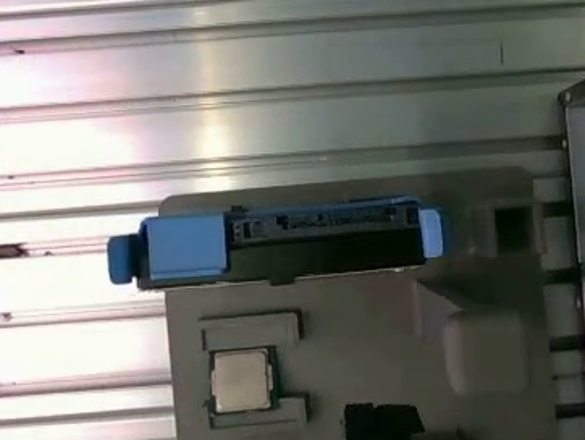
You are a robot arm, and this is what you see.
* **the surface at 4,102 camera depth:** 15.3 inches
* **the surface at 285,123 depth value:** 15.0 inches
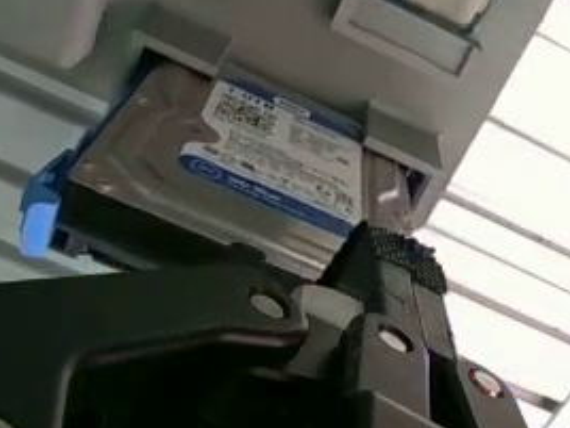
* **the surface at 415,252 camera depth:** 6.4 inches
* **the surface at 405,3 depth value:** 13.3 inches
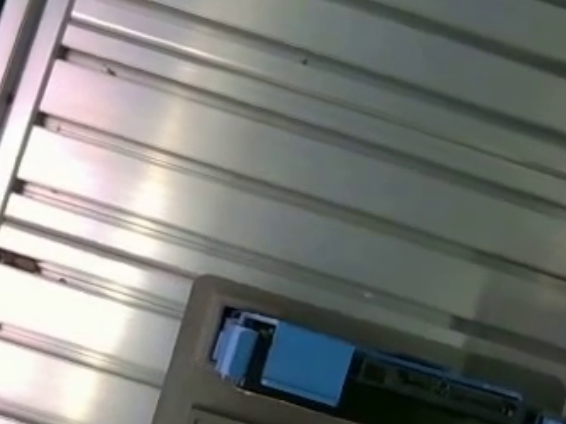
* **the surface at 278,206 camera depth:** 15.1 inches
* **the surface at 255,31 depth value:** 15.6 inches
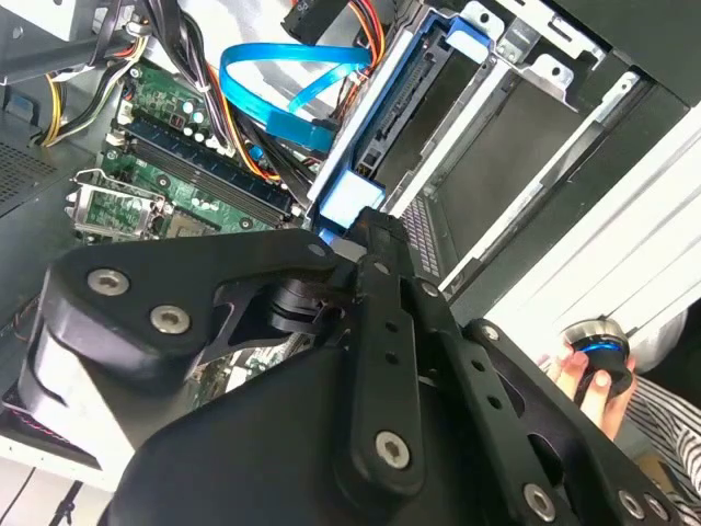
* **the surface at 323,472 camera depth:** 2.5 inches
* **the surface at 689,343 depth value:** 26.9 inches
